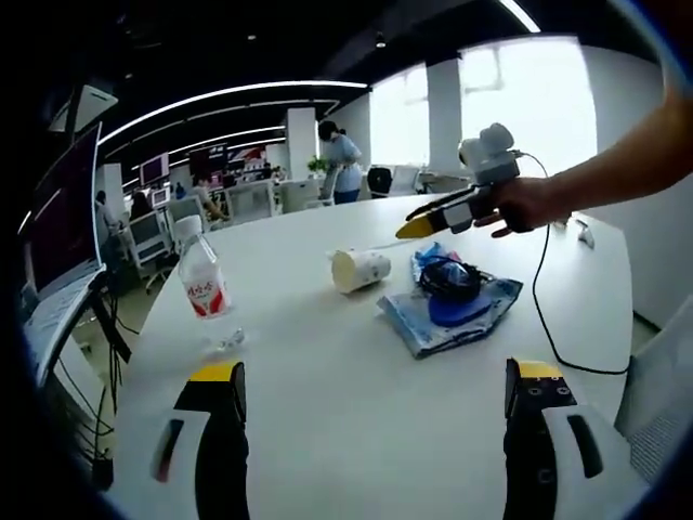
Q1. Could a parallel gripper set to 5.3 in close around the tipped paper cup?
A. Yes
B. No
A1. A

Q2. How long is the tipped paper cup please?
A. 3.8 in
B. 6.5 in
A2. A

Q3. hey which is further back, the tipped paper cup or the white bench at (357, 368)
A. the white bench
B. the tipped paper cup
A3. B

Q4. distance the tipped paper cup at (357, 268) and the white bench
A. 2.9 in
B. 6.0 in
A4. B

